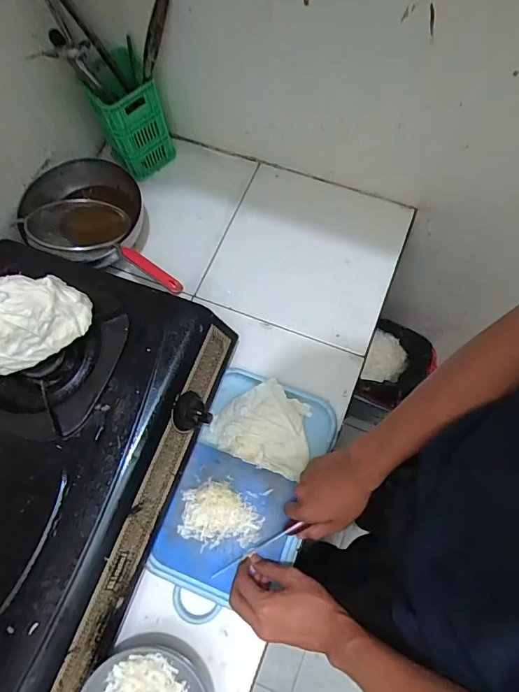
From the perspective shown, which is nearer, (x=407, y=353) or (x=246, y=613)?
(x=246, y=613)

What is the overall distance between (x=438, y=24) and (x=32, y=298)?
570 mm

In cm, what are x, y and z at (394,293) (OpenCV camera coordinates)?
(30.8, -12.0, 100.5)

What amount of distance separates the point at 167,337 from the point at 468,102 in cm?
49.9

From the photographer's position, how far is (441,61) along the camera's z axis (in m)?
0.57

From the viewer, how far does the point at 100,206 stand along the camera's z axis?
2.383ft

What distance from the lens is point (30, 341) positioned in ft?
1.73

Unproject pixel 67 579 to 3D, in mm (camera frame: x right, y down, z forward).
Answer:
(-217, 263, 499)

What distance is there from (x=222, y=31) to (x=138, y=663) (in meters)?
0.83

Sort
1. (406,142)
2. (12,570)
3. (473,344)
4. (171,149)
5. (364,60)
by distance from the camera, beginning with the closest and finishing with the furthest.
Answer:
(473,344) < (12,570) < (364,60) < (406,142) < (171,149)

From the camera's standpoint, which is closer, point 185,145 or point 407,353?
point 185,145

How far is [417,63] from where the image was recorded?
583mm

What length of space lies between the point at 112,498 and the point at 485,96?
694 millimetres

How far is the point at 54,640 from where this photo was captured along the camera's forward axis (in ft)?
1.61

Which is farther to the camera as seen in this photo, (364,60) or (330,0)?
(364,60)

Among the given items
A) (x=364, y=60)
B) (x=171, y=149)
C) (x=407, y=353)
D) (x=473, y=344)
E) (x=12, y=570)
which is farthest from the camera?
(x=407, y=353)

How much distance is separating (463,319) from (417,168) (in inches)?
16.88

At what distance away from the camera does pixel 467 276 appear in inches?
35.33

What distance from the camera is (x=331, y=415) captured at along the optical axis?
0.65 meters

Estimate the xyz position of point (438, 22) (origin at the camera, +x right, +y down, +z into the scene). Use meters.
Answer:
(0.207, -0.375, 0.512)

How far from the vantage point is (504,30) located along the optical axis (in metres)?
0.50

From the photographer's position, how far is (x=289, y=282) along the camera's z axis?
743 mm

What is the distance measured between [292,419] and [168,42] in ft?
1.93
